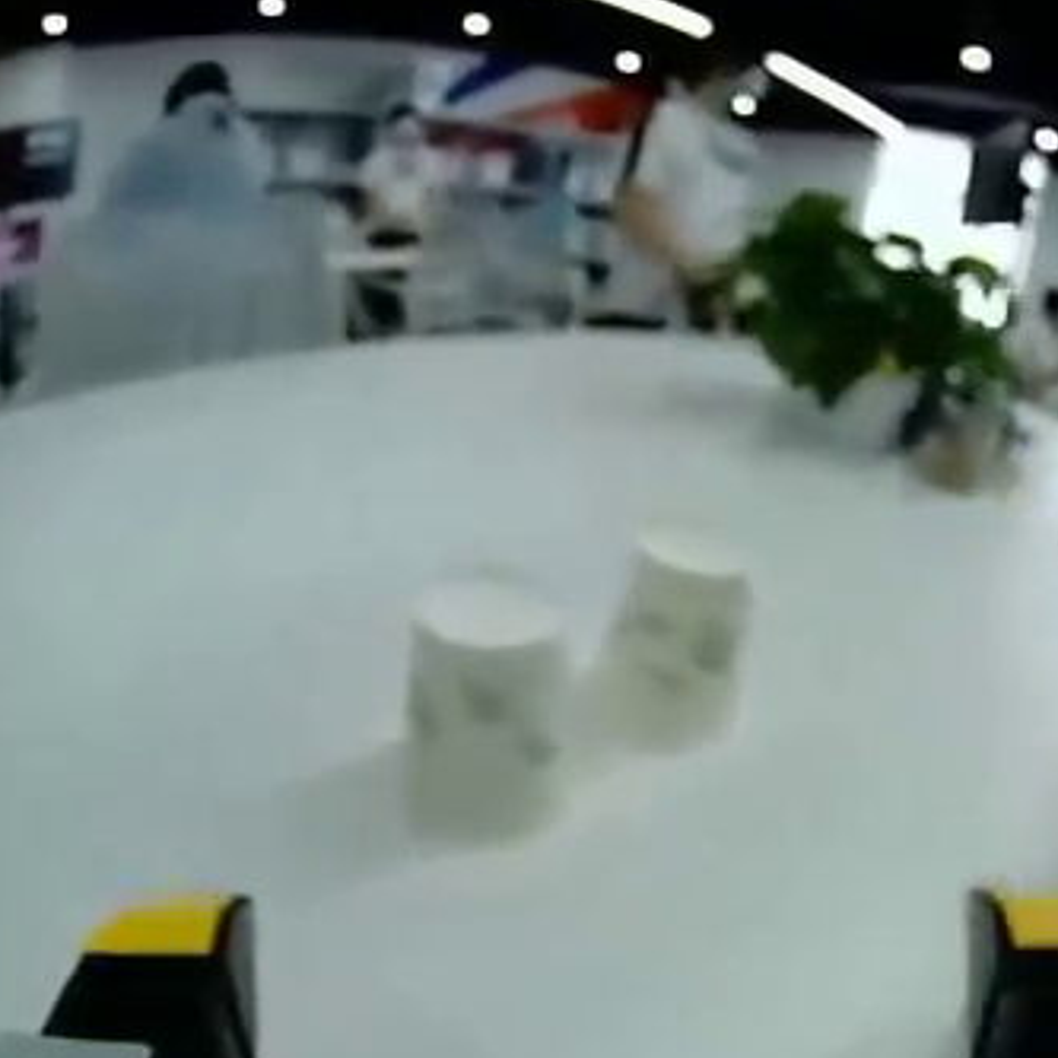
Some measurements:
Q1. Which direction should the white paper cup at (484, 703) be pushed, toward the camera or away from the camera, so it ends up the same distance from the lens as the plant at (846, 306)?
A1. away from the camera

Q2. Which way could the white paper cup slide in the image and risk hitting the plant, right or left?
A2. right

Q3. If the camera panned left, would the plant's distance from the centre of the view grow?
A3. yes

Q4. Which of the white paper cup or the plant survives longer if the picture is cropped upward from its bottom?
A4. the plant

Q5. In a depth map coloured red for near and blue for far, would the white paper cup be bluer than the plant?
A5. no

